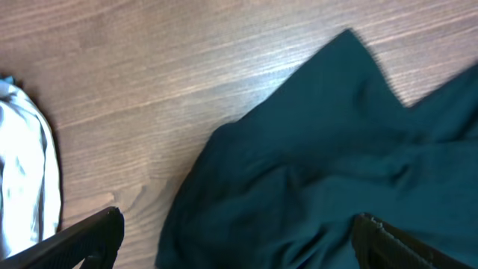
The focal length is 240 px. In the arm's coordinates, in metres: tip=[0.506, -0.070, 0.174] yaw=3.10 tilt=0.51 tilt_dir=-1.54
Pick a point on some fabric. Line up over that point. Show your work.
Fabric: at (332, 154)
Going straight down, the gripper lands at: (245, 174)
Gap right in the picture ~ 0.097 m
Gap up in the picture ~ 0.023 m
Picture right, in the arm's axes = (cos(yaw), sin(yaw)) = (cos(3.10), sin(3.10)) = (-0.999, 0.042)
Picture up, in the arm's axes = (-sin(yaw), cos(yaw)) = (-0.042, -0.999)
Move = gap right * picture right + gap up * picture up = 0.097 * (-0.999, 0.042) + 0.023 * (-0.042, -0.999) = (-0.098, -0.019) m
Target = tip + move = (0.506, -0.070) + (-0.098, -0.019) = (0.408, -0.089) m
Length of the move = sqrt((-0.098)**2 + (-0.019)**2) = 0.100 m
Lined up already (within 0.02 m)? 0.100 >= 0.02, so no
